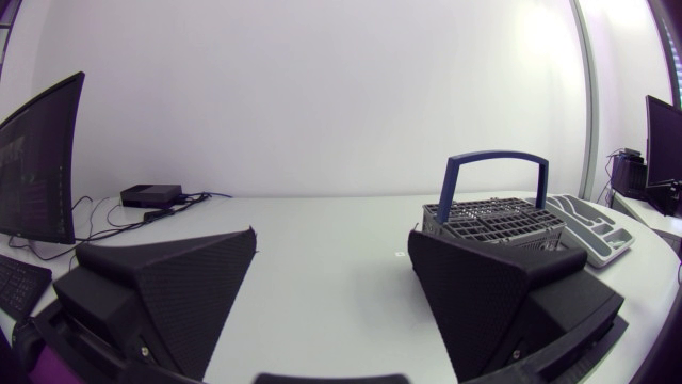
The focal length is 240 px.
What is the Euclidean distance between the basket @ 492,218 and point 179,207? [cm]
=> 82 centimeters
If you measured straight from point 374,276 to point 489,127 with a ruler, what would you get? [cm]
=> 76 centimeters
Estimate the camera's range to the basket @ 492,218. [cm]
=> 29 centimeters
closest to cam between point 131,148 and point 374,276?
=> point 374,276
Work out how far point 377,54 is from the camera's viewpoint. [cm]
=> 72 centimeters
